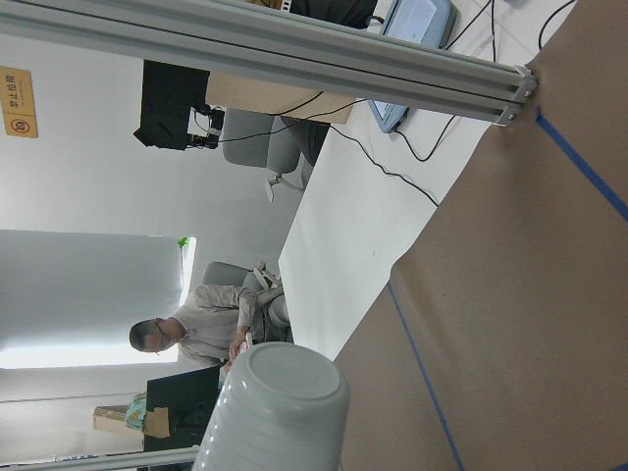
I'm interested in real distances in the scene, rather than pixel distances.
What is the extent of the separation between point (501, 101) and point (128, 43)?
1.351 feet

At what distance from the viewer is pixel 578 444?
47.0cm

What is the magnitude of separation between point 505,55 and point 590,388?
0.523 m

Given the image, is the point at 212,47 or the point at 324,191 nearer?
the point at 212,47

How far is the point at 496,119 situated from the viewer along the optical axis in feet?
1.836

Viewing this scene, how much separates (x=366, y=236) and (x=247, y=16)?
0.792m

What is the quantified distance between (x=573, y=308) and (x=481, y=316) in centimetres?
14.1

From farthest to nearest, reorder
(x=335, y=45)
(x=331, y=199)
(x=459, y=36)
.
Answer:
1. (x=331, y=199)
2. (x=459, y=36)
3. (x=335, y=45)

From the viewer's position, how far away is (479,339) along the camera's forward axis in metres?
0.612

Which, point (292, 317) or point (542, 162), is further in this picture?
point (292, 317)

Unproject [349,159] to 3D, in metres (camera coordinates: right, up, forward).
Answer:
(0.096, 0.208, 1.263)

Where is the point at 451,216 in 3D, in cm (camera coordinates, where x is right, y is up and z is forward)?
(20.3, 2.6, 67.5)

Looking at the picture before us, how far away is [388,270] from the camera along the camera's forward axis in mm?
1043

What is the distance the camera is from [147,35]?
391mm

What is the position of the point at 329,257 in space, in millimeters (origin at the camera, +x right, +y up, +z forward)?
(42, -71, 1360)

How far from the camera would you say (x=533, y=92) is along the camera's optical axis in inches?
21.22

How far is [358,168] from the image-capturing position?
1.208 meters

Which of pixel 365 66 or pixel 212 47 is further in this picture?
pixel 365 66

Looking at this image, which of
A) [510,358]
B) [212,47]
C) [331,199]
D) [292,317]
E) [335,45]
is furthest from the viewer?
[292,317]

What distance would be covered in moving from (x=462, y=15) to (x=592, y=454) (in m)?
0.737

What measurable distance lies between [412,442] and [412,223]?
42.5cm

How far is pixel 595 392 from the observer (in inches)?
17.92

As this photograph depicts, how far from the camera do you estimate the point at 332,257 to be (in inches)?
52.64
